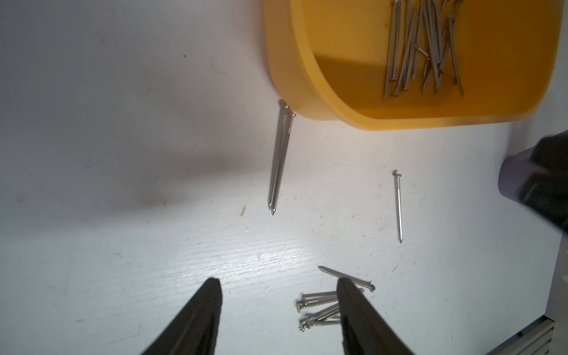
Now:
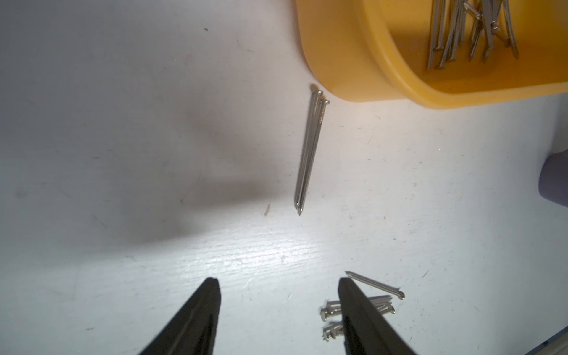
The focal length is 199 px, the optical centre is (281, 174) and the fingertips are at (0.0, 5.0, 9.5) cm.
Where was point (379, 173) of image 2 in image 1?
[346, 177]
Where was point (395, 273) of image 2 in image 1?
[366, 268]
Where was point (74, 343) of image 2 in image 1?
[66, 333]
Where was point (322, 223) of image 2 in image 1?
[295, 222]
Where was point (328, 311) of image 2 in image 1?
[303, 303]
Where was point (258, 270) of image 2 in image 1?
[236, 266]
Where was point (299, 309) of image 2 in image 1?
[276, 302]
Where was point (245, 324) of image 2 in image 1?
[224, 316]
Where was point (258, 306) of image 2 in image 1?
[237, 299]
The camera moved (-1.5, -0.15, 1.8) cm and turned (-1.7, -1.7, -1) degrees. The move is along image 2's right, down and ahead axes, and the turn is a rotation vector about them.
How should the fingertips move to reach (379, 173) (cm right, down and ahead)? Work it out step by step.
In image 1: (346, 177)
Lens distortion: small
Without the rotation = (346, 177) rotated by (1.7, 1.7, 1) degrees = (353, 172)
Disparity in x = 353 − 379 = -26 px
Pixels from centre = 353 − 281 = 72 px
Depth = (focal length × move right − pixels from centre × move ahead) / disparity = (199 × (-1.5) − 72 × 1.8) / (-26) = (-298.5 − 129.6) / (-26) = -428.1 / (-26) = 16.5 cm
Right of the camera = (x − centre x) × depth / focal length = (379 − 281) × 16.5 / 199 = 8.1 cm
Down from the camera = (y − centre y) × depth / focal length = (173 − 174) × 16.5 / 199 = -0.1 cm
Offset = (right, down, depth) − fingertips = (8.1, -0.1, 16.5) − (0.0, 5.0, 9.5) = (8.1, -5.1, 7.0) cm
Between the fingers? no
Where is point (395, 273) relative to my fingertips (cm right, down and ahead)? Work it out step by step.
In image 1: (366, 268)
Lens distortion: small
Without the rotation = (366, 268) rotated by (1.7, 1.7, 1) degrees = (370, 264)
Disparity in x = 370 − 395 = -25 px
Pixels from centre = 370 − 281 = 89 px
Depth = (focal length × move right − pixels from centre × move ahead) / disparity = (199 × (-1.5) − 89 × 1.8) / (-25) = (-298.5 − 160.2) / (-25) = -458.7 / (-25) = 18.3 cm
Right of the camera ≈ 10.5 cm
Down from the camera ≈ 8.6 cm
Offset = (right, down, depth) − fingertips = (10.5, 8.6, 18.3) − (0.0, 5.0, 9.5) = (10.5, 3.6, 8.8) cm
Between the fingers? no
